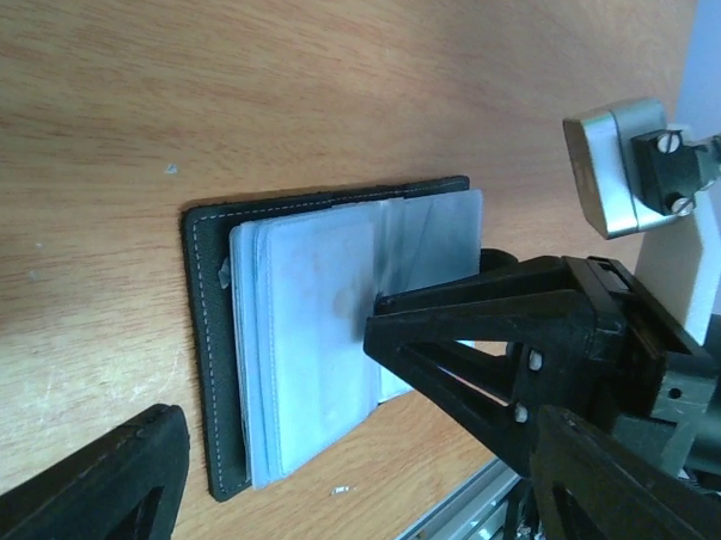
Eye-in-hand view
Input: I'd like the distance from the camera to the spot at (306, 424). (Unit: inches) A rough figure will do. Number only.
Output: 7
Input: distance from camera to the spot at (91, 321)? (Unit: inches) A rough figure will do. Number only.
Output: 5
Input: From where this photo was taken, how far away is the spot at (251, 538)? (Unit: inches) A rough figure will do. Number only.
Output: 7
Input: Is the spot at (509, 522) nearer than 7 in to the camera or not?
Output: no
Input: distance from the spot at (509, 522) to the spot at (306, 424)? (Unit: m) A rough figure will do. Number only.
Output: 0.30
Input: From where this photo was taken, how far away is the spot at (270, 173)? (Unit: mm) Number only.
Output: 156
